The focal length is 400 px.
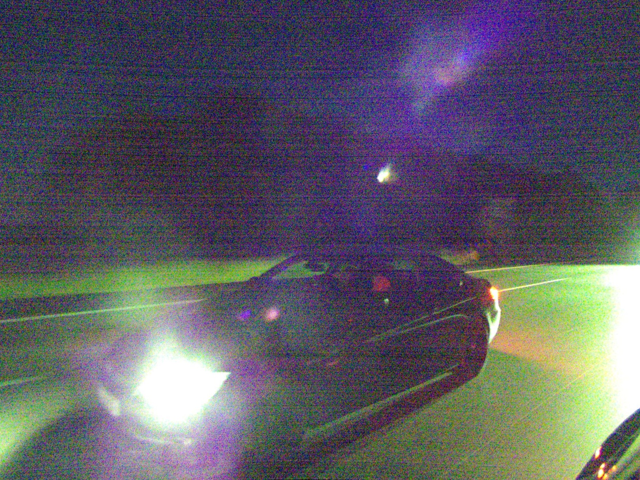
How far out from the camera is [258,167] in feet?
80.0

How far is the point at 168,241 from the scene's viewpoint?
22.5 meters

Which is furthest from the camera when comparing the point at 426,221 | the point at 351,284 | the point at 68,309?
the point at 426,221

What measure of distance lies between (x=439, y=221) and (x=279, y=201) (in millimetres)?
16454

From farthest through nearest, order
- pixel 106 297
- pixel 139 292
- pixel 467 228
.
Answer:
1. pixel 467 228
2. pixel 139 292
3. pixel 106 297

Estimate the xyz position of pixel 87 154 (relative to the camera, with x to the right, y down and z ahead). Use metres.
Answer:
(-13.25, -4.68, 22.14)

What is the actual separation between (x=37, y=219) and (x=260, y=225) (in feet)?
43.1

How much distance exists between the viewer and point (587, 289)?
40.0 ft

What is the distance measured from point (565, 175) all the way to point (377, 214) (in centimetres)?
6146

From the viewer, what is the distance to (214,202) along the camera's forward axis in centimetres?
2375

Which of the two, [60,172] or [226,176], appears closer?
[60,172]

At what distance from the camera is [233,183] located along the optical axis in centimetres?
2478

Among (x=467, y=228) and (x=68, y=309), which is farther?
(x=467, y=228)

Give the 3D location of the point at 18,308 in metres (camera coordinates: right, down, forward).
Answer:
(-6.54, 1.43, 8.40)

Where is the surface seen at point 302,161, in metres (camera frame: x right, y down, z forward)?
(-1.27, -5.41, 28.37)

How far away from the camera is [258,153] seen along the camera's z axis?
2436cm

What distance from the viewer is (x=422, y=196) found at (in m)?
34.0

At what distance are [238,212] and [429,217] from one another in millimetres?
17269

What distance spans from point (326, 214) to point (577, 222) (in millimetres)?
65524

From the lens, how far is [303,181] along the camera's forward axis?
89.1 feet

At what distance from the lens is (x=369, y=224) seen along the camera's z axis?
35061mm

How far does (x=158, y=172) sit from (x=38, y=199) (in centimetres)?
717

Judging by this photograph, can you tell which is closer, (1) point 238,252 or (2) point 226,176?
(1) point 238,252
